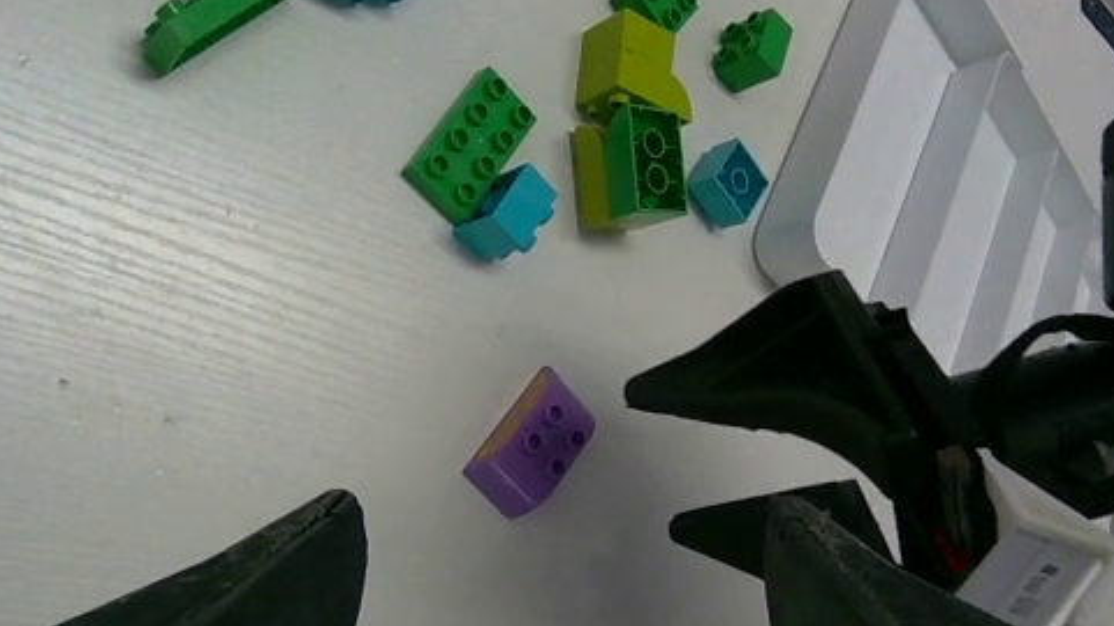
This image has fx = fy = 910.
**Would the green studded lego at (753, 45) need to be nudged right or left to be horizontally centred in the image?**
left

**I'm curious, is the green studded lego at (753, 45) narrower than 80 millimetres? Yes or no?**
yes

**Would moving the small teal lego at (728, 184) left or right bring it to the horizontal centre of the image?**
left

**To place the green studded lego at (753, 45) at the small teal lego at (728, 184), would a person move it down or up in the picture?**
down

